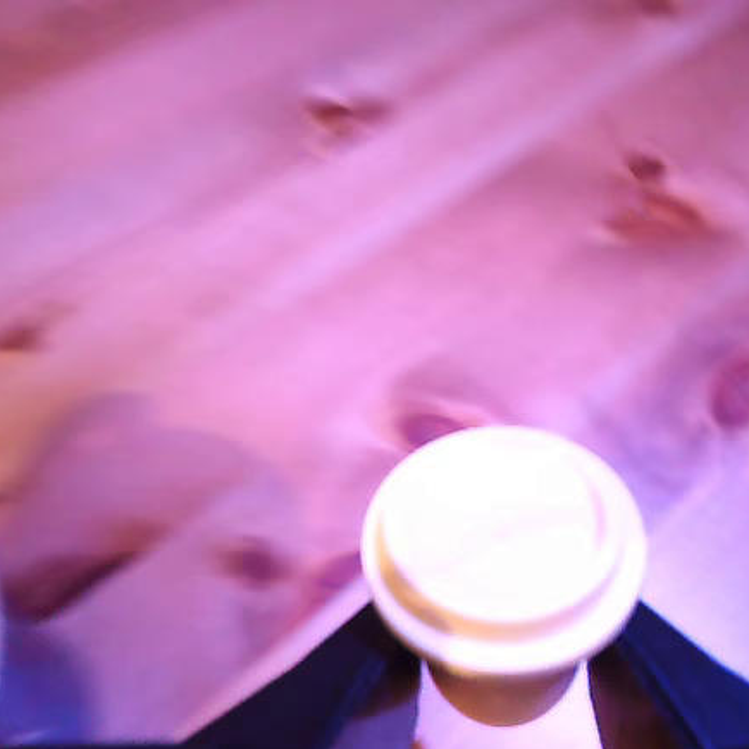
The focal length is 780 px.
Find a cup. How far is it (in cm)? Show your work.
Position in the image: (503, 543)
Endpoints: (403, 642), (613, 472)
Apparent size = sqrt((613 - 403)^2 + (642 - 472)^2) = 270 px
Physical size ≈ 3.2 cm
Distance = focal length * physical size / apparent size = 780 * 3.2 / 270 = 9.2 cm
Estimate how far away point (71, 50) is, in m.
0.32
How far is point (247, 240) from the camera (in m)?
0.28
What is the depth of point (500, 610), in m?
0.08
